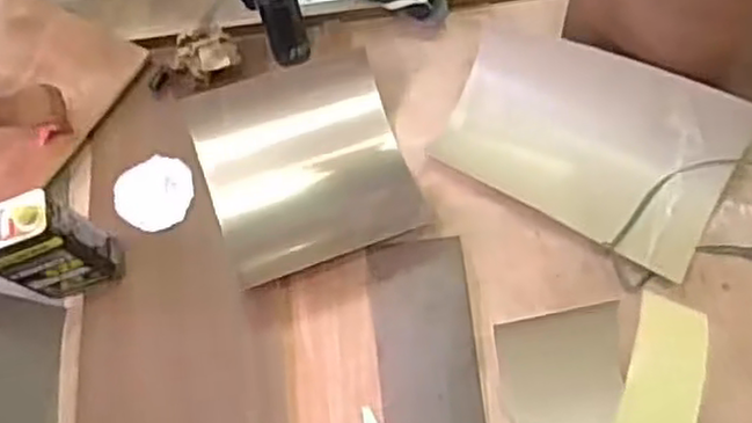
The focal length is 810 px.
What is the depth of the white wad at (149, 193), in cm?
180.2
